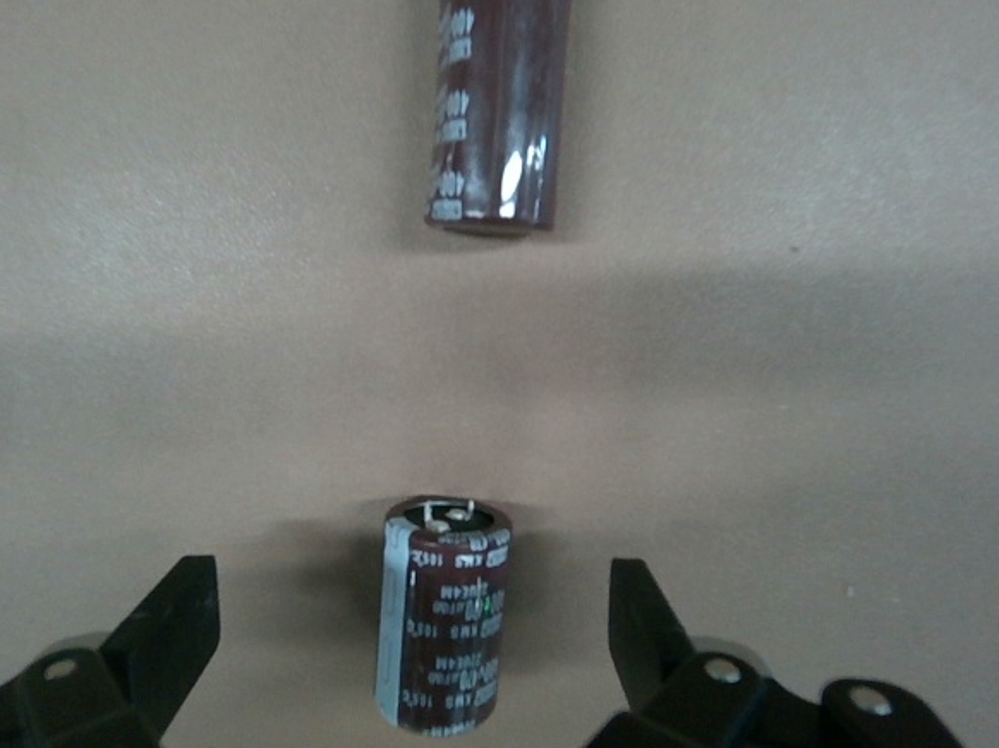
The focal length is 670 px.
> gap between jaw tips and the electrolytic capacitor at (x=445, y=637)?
2.2 cm
